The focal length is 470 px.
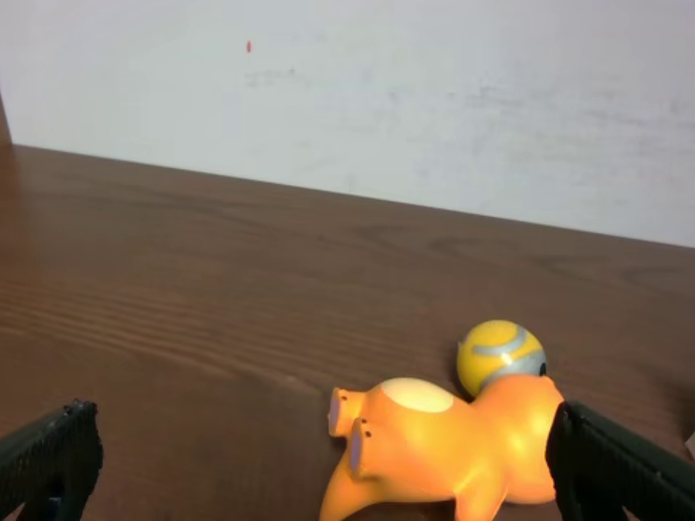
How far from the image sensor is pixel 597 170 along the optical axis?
22.28 inches

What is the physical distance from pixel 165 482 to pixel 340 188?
0.427m

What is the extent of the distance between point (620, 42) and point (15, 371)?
0.617 metres

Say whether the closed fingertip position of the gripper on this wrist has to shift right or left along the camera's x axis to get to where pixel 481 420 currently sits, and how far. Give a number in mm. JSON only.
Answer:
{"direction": "right", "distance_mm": 76}

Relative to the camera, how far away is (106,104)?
58.2cm

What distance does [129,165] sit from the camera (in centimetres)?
61.8

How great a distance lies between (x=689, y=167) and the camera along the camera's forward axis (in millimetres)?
555

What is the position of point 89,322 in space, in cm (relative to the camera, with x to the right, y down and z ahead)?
(-20.1, 4.8, 35.2)

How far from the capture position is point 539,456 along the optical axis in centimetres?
24.4

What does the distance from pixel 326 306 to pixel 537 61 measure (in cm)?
35.0

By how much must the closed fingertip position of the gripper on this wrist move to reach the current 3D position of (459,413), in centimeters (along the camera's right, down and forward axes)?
(6.3, 4.3, 14.5)

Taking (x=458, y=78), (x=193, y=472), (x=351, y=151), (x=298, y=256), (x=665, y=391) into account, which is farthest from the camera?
(x=351, y=151)

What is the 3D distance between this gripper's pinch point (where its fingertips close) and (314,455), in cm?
20.7

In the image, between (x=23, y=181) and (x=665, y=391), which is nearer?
(x=665, y=391)

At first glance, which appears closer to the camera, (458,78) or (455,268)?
(455,268)

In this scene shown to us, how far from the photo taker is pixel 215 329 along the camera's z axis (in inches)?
14.39

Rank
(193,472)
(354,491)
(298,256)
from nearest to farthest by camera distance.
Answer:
(354,491) → (193,472) → (298,256)

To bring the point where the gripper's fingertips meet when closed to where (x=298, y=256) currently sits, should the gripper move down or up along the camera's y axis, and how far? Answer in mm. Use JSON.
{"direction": "up", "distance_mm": 38}

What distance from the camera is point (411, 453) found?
0.719 ft

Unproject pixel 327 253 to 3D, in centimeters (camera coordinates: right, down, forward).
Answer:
(-2.1, -0.7, 48.6)

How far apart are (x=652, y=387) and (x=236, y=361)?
1.055 feet

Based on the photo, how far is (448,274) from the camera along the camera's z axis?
18.98 inches

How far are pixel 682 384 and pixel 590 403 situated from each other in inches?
3.75

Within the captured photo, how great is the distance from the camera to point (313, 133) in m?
0.576

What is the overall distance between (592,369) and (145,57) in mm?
573

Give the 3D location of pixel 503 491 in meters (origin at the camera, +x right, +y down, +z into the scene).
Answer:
(0.077, 0.114, 0.236)

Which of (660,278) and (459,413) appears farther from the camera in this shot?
(660,278)
